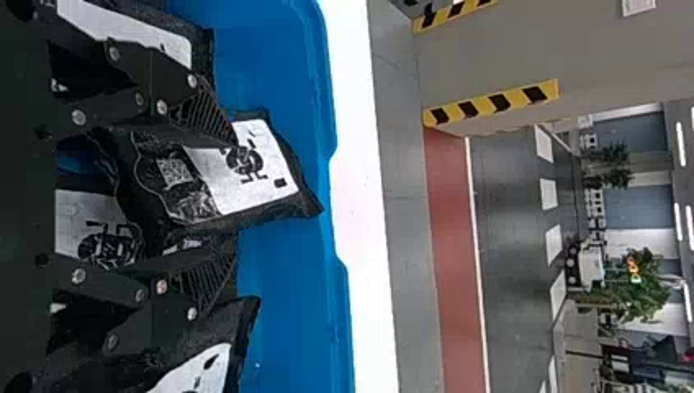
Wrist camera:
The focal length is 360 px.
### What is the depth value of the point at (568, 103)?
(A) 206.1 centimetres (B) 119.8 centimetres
A

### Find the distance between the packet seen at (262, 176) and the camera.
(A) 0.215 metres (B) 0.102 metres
A

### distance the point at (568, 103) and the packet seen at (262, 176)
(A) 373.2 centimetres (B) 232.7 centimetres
B

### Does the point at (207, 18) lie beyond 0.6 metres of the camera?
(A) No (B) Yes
A

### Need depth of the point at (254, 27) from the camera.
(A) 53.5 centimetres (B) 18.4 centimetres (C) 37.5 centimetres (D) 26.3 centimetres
D

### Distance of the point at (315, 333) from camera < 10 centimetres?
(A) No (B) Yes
A

